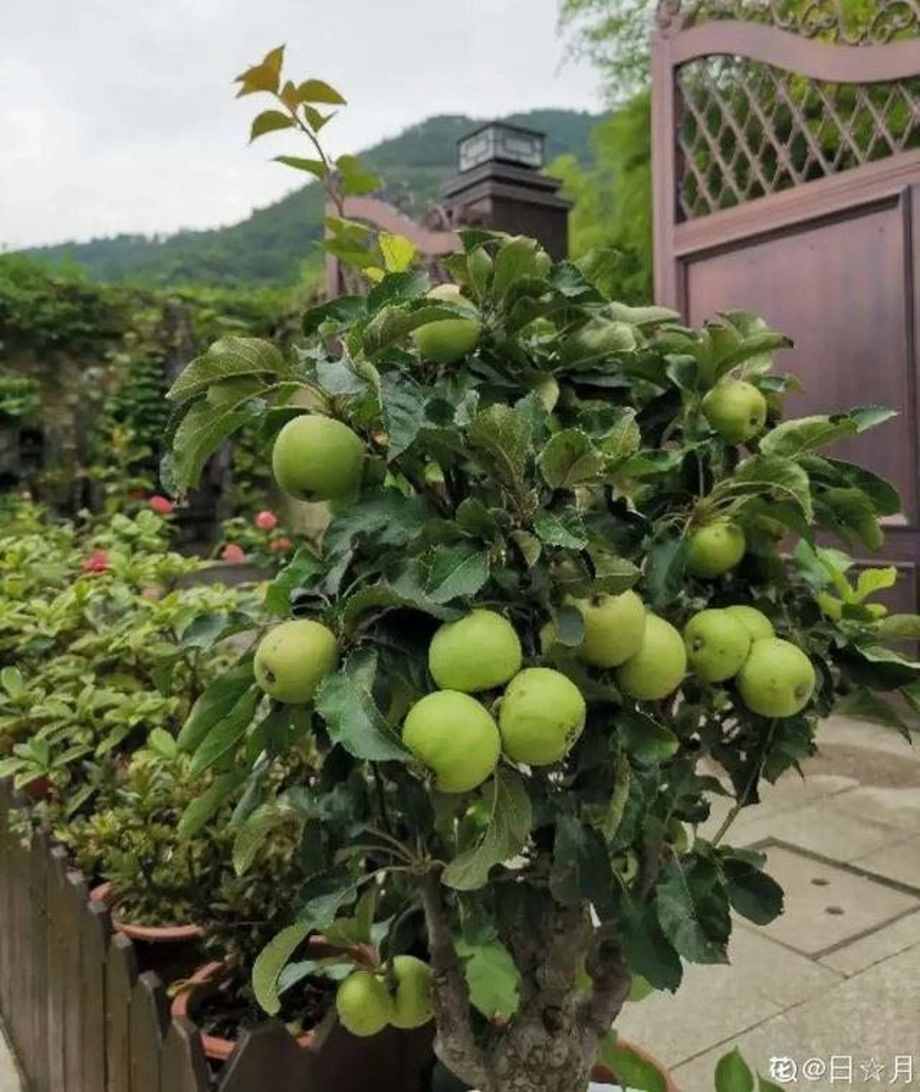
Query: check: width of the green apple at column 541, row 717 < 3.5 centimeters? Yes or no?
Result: No
